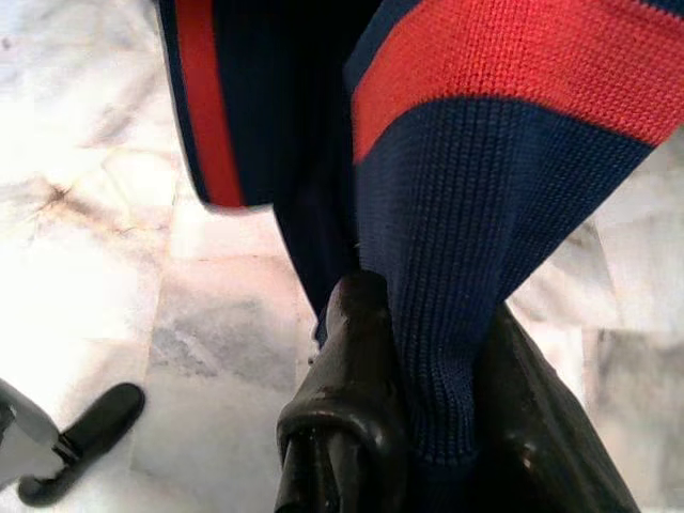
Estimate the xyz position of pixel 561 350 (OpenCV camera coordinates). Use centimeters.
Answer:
(43.0, 19.5, 84.0)

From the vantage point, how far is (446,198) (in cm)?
5.9

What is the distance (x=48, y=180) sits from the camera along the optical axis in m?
0.846

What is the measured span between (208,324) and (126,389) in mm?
162

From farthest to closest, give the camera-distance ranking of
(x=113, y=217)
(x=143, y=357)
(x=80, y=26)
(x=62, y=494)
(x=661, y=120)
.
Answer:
(x=80, y=26) → (x=113, y=217) → (x=143, y=357) → (x=62, y=494) → (x=661, y=120)

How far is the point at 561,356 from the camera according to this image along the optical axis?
83.5cm

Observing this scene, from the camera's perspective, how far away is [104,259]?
0.793 meters

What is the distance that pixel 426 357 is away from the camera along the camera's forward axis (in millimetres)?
60

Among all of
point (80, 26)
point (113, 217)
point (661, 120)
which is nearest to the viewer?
point (661, 120)

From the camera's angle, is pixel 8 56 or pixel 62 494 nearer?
pixel 62 494

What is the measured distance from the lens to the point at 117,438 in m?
0.638

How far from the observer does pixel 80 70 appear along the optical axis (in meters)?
0.980

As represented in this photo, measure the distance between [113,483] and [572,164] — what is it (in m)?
0.759

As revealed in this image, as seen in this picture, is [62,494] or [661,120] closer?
[661,120]

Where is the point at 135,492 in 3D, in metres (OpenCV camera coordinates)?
(-0.303, 0.353, 0.624)

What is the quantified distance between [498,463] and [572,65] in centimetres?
5.4

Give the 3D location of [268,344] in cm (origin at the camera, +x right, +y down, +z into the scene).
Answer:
(-13.0, 16.5, 75.5)

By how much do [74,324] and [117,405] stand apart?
17.5 cm

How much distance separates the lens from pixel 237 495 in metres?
0.645

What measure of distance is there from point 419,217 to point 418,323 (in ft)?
0.049

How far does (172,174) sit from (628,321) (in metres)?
0.994

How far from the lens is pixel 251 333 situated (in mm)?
761
